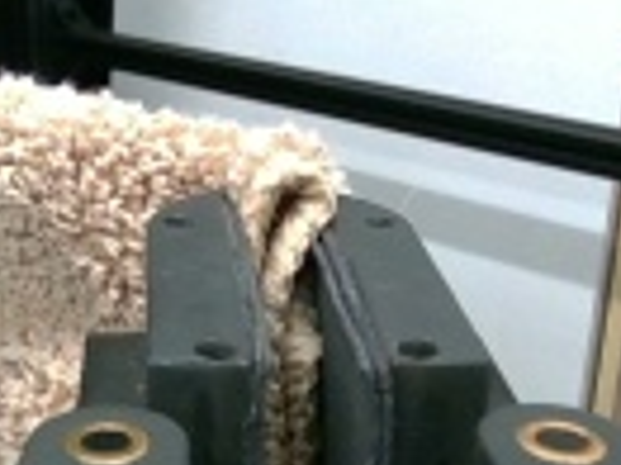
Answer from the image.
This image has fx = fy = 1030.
Is the surface at x=187, y=102 nearer than 80cm to the camera or not? Answer yes or no. No
Depth-wise, the surface at x=566, y=102 or the surface at x=111, y=158: which comes first? The surface at x=111, y=158
Distance from camera: which is greater, the surface at x=528, y=26 or the surface at x=424, y=225? The surface at x=424, y=225
What is the distance between the camera and the surface at x=59, y=59? 135cm
